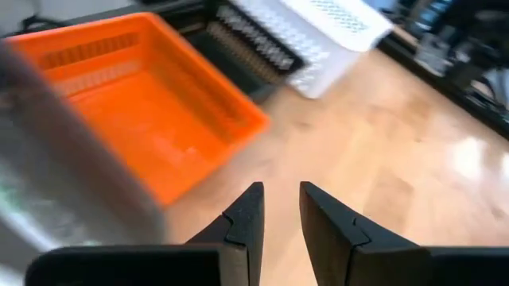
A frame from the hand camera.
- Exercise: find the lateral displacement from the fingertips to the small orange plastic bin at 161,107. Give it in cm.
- For the small orange plastic bin at 161,107: 10.1 cm left.
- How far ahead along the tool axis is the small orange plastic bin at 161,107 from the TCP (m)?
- 0.145 m in the pointing direction.
